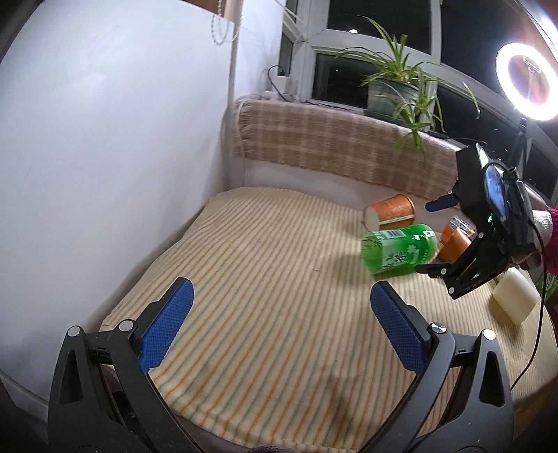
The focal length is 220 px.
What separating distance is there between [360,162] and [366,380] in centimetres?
38.5

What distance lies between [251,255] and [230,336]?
4.91 inches

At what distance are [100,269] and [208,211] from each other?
0.764 feet

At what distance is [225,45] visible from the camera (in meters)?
0.326

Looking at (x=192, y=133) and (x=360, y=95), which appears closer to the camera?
(x=192, y=133)

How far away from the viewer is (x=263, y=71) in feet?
1.698

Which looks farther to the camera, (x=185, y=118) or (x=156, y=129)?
(x=185, y=118)

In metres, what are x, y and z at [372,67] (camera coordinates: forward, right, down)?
(0.873, 0.510, -0.843)

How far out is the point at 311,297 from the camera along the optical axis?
0.794 feet

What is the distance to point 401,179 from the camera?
15.64 inches

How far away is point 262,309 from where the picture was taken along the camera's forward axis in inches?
8.74

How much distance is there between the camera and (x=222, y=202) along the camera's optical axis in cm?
42.5

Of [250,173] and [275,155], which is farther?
[250,173]

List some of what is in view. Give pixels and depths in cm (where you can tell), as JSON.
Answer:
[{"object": "checked cloth-covered ledge", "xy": [331, 146], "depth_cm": 41.3}, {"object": "ring light", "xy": [527, 84]}, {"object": "white block", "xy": [514, 300]}, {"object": "potted plant", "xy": [394, 91]}, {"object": "green bottle", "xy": [399, 252], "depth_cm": 26.0}, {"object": "white wall", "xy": [105, 139], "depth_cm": 18.0}]

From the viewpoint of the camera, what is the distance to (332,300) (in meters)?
0.240

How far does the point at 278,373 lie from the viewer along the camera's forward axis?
16.0 cm

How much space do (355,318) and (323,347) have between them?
0.185ft

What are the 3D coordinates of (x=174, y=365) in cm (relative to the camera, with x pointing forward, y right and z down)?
(14.8, -9.7, 13.5)
